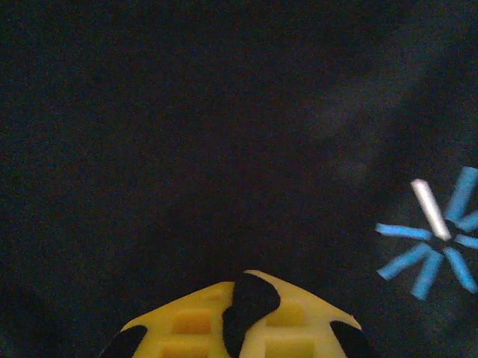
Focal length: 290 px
up/down move to align with the blue starburst logo @ [465, 224] (tool frame): 1.1 centimeters up
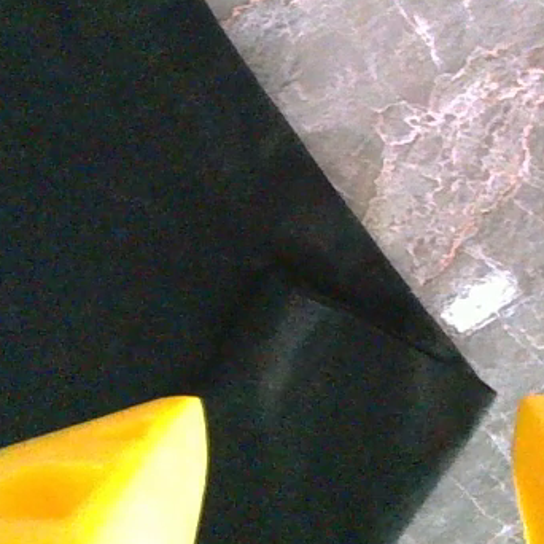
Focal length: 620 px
up/down move to align with the black cloth @ [91, 228] (tool frame): 0.4 centimeters up
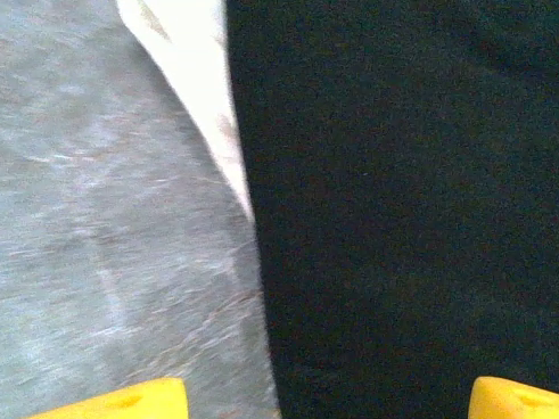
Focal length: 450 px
up/down move to align with the black cloth @ [463, 131] (tool frame): 2.8 centimeters up
